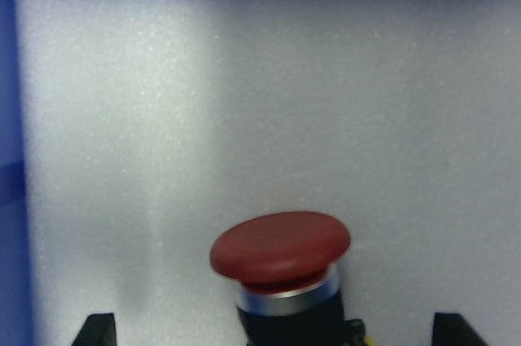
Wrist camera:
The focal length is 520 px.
Input: Which way could the red button at x=284, y=250 slide in the image and risk hitting the white foam, left or right?
1) right
2) left
Output: 1
Input: If detections are sorted by top-left-origin y in descending order, which comes first, the red button at x=284, y=250 or the white foam?
1) the red button
2) the white foam
Output: 1
Input: If someone said the white foam is to the right of the red button at x=284, y=250 in this photo, would they be right?
1) no
2) yes
Output: 2
